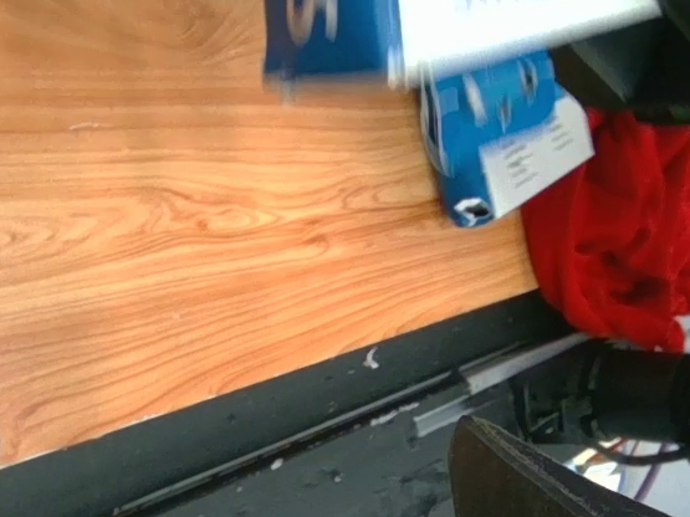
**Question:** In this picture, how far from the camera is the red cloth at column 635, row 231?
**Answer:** 557 millimeters.

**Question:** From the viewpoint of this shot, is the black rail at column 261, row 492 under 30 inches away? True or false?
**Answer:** True.

